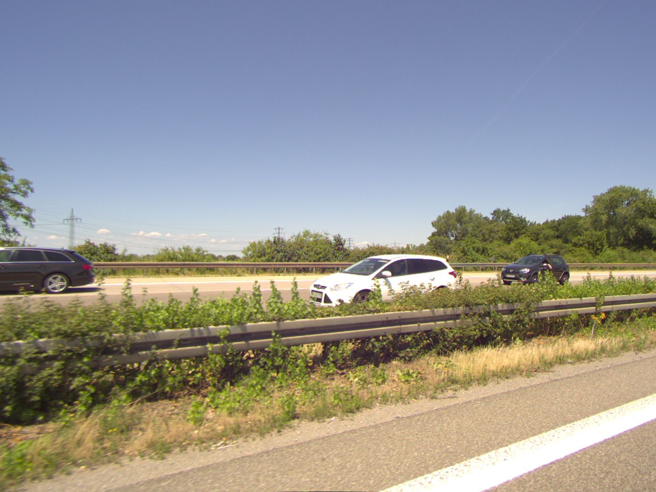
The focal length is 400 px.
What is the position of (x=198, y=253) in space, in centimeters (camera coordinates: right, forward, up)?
(-802, 2497, -45)

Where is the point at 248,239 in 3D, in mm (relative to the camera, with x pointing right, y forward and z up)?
(-5493, 27854, 446)

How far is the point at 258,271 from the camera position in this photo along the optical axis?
76.6ft

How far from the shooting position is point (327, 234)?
99.4 ft

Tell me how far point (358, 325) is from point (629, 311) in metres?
7.33

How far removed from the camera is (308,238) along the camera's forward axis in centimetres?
3013

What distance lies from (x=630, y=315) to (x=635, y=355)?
377 cm

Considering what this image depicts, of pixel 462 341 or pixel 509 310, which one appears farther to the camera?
pixel 509 310

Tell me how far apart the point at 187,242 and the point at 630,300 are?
22.4m

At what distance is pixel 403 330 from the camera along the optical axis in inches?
233

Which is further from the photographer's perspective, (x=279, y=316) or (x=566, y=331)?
(x=566, y=331)

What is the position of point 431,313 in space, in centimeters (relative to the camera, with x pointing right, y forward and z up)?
(152, 590, -95)

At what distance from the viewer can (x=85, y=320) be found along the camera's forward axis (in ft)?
12.0

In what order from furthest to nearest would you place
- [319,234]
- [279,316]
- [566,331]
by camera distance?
[319,234], [566,331], [279,316]

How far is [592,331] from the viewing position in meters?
7.48

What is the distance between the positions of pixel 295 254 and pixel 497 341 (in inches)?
870

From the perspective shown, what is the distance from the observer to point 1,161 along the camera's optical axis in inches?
827

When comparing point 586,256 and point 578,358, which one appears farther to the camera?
point 586,256

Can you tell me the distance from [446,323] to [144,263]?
11.9 m

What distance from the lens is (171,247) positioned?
2420 centimetres

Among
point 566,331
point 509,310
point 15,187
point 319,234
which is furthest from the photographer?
point 319,234

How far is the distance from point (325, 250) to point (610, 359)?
23317 mm

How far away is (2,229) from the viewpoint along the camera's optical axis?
2227 cm
